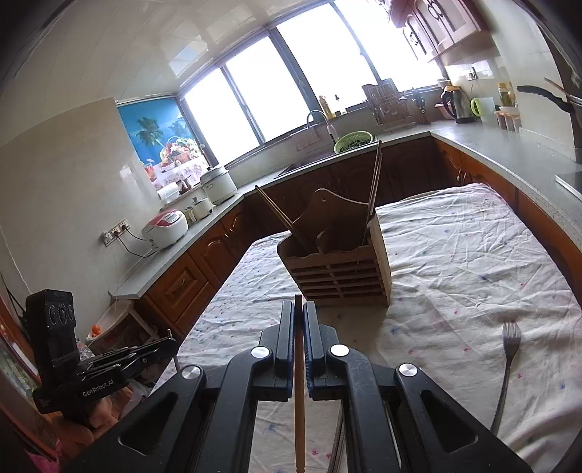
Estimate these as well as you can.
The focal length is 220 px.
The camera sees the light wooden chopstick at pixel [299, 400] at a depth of twelve centimetres.
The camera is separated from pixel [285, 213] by one hundred sixty-nine centimetres.
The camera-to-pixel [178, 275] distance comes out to one hundred ten centimetres.
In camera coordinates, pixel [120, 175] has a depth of one hundred twenty-eight centimetres.
